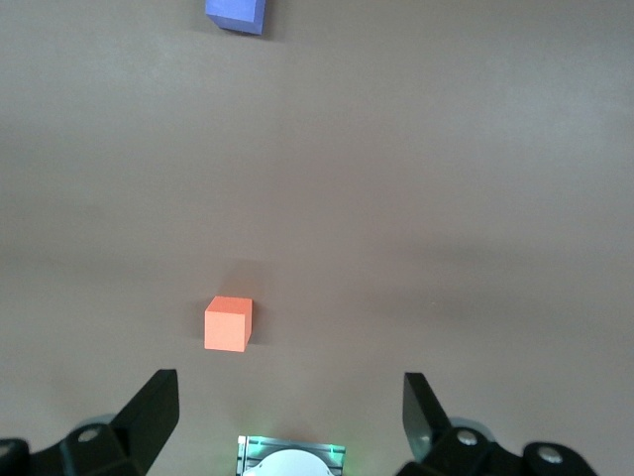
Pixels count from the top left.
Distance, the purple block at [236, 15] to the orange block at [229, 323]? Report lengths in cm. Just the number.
41.6
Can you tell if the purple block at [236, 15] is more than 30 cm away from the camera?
Yes.
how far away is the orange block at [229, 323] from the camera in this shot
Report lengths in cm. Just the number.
57.3
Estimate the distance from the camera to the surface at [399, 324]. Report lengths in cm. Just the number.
63.7
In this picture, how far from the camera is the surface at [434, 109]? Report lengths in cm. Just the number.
54.8
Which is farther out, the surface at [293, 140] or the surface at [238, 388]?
surface at [238, 388]
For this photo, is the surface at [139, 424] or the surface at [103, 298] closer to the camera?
surface at [139, 424]
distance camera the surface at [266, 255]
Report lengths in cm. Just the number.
60.6
